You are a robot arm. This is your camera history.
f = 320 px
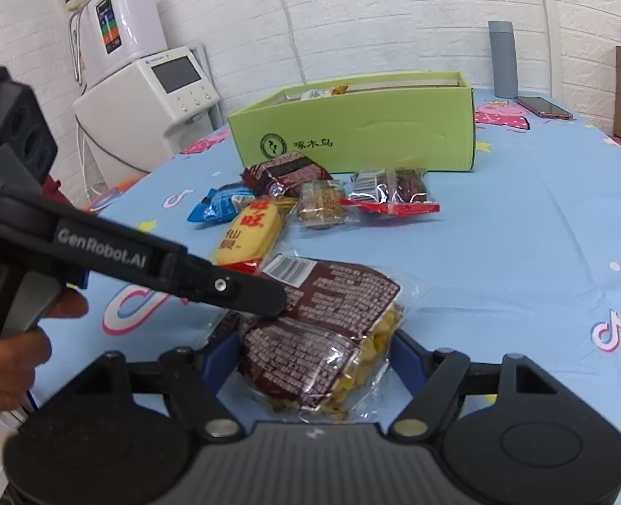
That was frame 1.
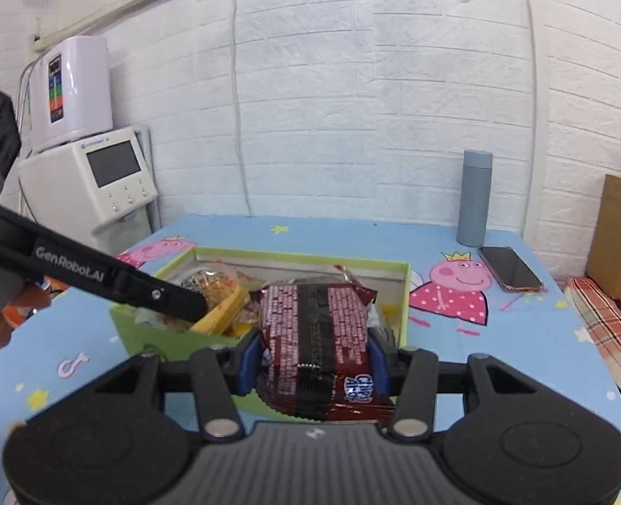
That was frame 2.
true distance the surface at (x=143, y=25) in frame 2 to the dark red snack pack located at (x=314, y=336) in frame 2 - 98 centimetres
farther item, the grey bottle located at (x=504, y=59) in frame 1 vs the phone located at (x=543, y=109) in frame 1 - The grey bottle
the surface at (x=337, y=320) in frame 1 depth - 13 centimetres
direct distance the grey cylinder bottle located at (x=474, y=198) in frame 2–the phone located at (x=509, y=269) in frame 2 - 15 centimetres
